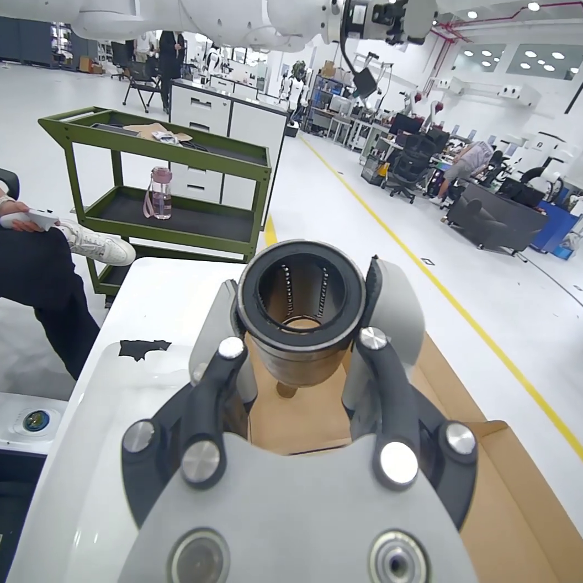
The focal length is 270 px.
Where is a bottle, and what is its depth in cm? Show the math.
Location: (159, 187)
Endpoints: (160, 167), (160, 219)
Span in pixels = 219 - 167 = 52 px
Physical span ≈ 21.4 cm
Depth = focal length · physical span / span in pixels = 270 · 21.4 / 52 = 111.1 cm
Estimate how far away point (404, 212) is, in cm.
326.2
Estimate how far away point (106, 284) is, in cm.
107.5
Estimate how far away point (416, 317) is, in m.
0.10
